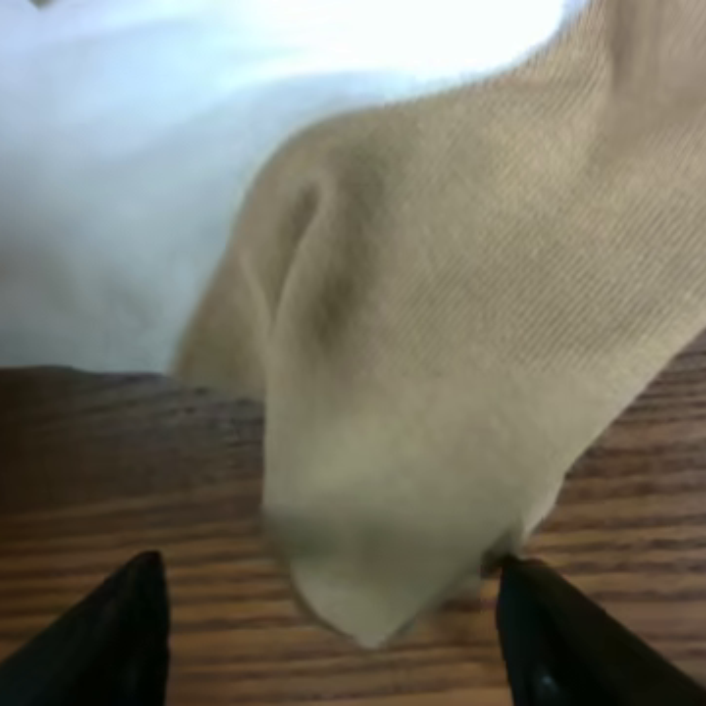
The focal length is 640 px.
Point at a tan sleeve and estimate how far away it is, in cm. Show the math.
Location: (504, 232)
Endpoints: (426, 100), (685, 342)
Size in pixels = sqrt((685 - 426)^2 + (342 - 100)^2) = 354 px
Actual size ≈ 4.9 cm
Depth = focal length * actual size / size in pixels = 640 * 4.9 / 354 = 8.9 cm
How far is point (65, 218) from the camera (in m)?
0.114
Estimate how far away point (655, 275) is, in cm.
8.2
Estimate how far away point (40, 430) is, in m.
0.129
